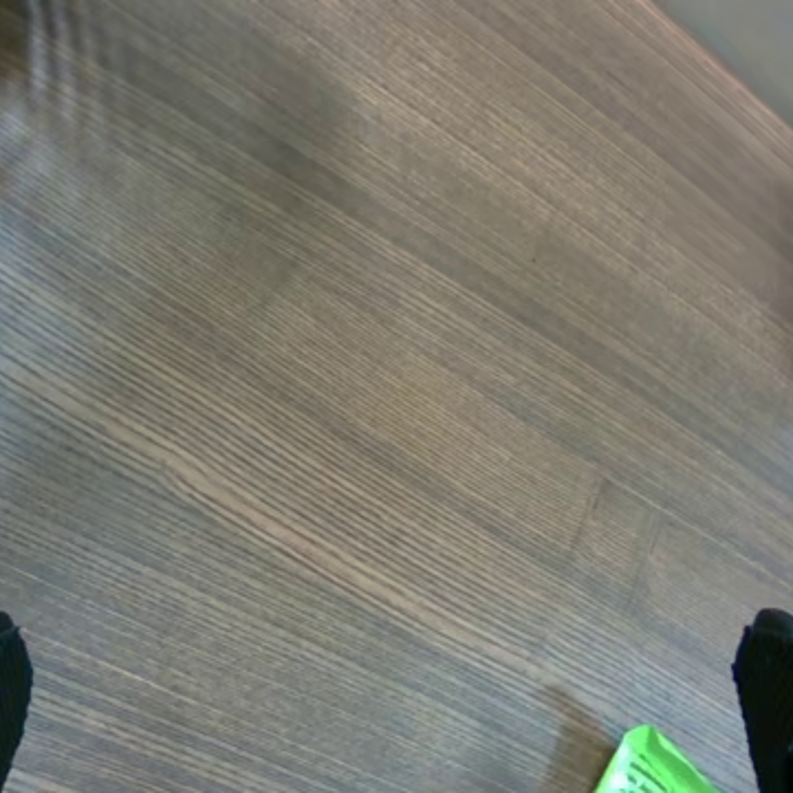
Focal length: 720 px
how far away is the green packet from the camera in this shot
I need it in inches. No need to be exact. About 11 inches from the camera.
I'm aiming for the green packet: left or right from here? Right, judging by the image.
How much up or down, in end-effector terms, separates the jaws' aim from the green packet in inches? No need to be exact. That's 7 inches down, gripper frame.
